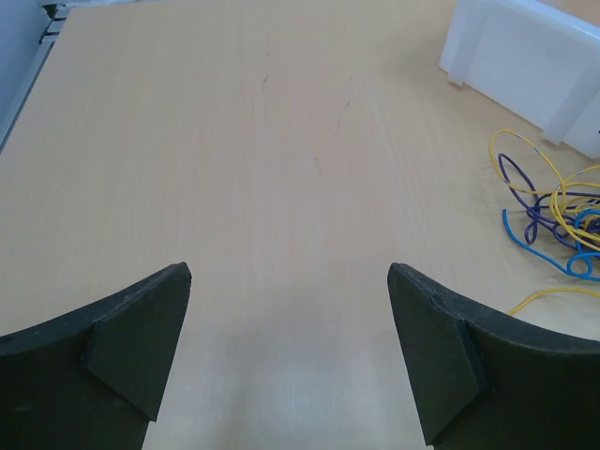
Looking at the spot at (362, 226) and the spot at (302, 392), the one further back is the spot at (362, 226).
Looking at the spot at (383, 313) and the spot at (124, 71), the one further back is the spot at (124, 71).
Looking at the spot at (282, 80) and the spot at (375, 230), the one further back is the spot at (282, 80).
In camera coordinates, the spot at (293, 70) has a depth of 13 inches.
The spot at (124, 71) and the spot at (375, 230) sit about 11 inches from each other.
